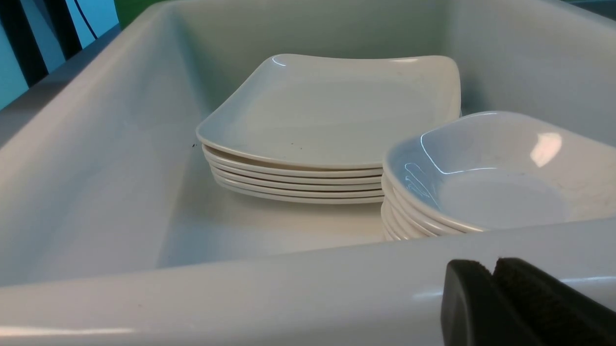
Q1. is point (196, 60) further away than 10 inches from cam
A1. Yep.

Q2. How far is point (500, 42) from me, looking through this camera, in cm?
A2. 44.3 centimeters.

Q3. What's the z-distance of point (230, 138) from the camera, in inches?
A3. 15.7 inches.

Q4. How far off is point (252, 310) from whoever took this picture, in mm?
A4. 121 millimeters.

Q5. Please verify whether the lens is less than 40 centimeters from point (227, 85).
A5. Nope.

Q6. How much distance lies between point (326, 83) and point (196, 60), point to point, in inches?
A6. 7.0 inches.

